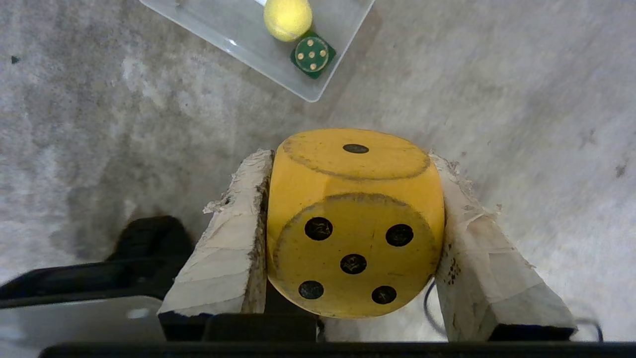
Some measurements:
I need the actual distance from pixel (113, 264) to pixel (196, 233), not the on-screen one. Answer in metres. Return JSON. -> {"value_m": 0.20}
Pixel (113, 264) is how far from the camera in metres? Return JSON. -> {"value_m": 0.40}
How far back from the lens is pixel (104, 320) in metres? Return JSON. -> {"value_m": 0.35}
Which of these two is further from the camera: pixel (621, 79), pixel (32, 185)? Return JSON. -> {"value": "pixel (32, 185)"}
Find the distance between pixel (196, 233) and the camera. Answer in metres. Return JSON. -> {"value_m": 0.59}
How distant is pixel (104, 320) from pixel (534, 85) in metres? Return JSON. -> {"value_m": 0.65}
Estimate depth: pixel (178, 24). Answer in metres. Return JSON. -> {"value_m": 0.48}
